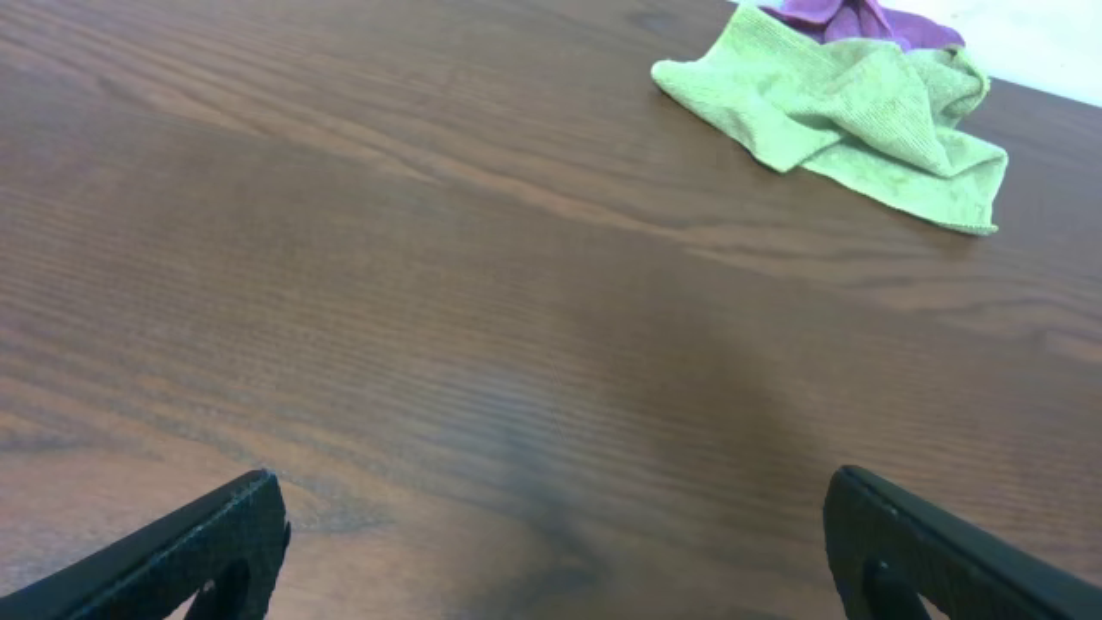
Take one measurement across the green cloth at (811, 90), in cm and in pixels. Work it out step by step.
True size ≈ 22.7 cm
Edge pixels: (706, 55), (1007, 155)
Apparent size = sqrt((1007 - 706)^2 + (155 - 55)^2) = 317 px
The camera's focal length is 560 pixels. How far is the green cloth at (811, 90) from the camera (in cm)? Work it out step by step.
Distance from the camera = focal length * true size / apparent size = 560 * 22.7 / 317 = 40.1 cm
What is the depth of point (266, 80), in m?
0.340
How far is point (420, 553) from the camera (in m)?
0.204
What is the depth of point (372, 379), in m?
0.240
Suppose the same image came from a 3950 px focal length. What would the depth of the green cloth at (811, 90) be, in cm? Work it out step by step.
Distance from the camera = focal length * true size / apparent size = 3950 * 22.7 / 317 = 282.9 cm
